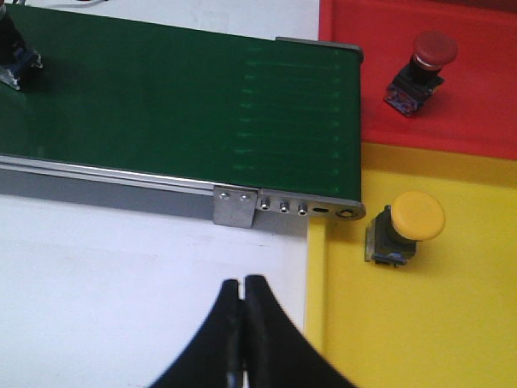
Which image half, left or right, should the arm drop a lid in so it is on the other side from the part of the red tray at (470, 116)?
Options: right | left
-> left
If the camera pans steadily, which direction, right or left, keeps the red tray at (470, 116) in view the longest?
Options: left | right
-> right
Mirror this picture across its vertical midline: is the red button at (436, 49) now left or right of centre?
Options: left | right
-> left
